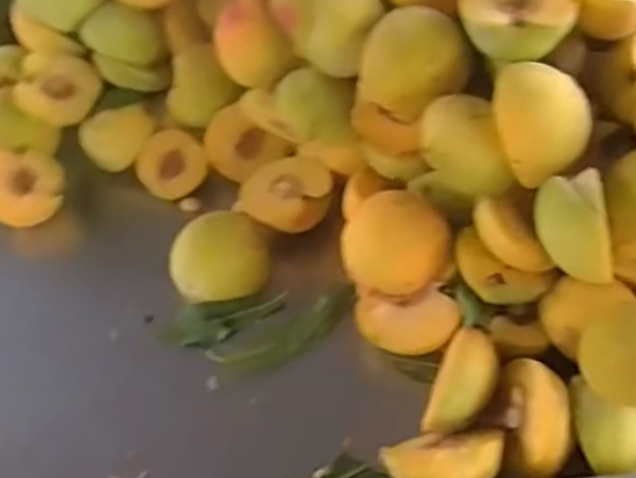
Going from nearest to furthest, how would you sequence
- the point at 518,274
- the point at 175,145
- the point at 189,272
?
the point at 518,274
the point at 189,272
the point at 175,145

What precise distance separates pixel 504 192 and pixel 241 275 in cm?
18.8

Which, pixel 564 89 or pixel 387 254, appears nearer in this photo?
pixel 564 89

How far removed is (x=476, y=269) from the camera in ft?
1.41

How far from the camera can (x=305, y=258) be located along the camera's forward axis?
53.1cm

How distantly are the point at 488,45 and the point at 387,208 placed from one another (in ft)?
0.36

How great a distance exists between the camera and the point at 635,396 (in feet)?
1.17

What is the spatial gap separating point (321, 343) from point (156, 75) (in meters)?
0.24

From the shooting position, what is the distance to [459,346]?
1.305 ft

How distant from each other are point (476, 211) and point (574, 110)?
77 mm

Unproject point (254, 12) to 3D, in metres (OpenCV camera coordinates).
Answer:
(-0.042, -0.149, 0.489)

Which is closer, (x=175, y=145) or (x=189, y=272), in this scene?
(x=189, y=272)

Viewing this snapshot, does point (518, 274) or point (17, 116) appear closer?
point (518, 274)

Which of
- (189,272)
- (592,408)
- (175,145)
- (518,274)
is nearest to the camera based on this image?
(592,408)

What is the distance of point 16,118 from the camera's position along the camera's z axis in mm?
575

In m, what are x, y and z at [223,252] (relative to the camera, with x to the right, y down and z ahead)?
(-0.064, 0.009, 0.507)

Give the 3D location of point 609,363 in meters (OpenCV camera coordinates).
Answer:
(0.146, 0.062, 0.364)

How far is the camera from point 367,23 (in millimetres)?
447

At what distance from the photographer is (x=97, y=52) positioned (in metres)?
0.57

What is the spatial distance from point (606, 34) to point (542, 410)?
220mm

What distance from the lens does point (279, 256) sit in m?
0.53

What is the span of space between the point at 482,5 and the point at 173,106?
249 mm

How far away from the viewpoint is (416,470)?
375 millimetres
